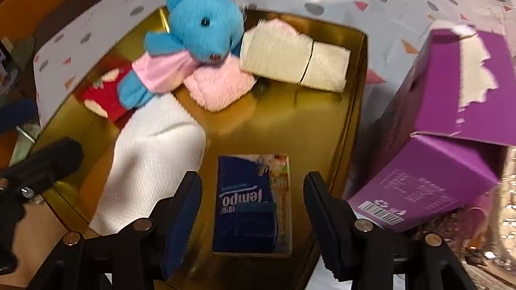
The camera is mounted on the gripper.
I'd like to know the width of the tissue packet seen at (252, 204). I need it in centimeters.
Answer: 5 cm.
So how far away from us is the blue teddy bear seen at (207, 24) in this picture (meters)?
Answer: 0.20 m.
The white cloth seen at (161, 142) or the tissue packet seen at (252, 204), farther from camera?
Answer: The white cloth.
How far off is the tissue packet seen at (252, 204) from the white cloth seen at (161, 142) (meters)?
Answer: 0.10 m.
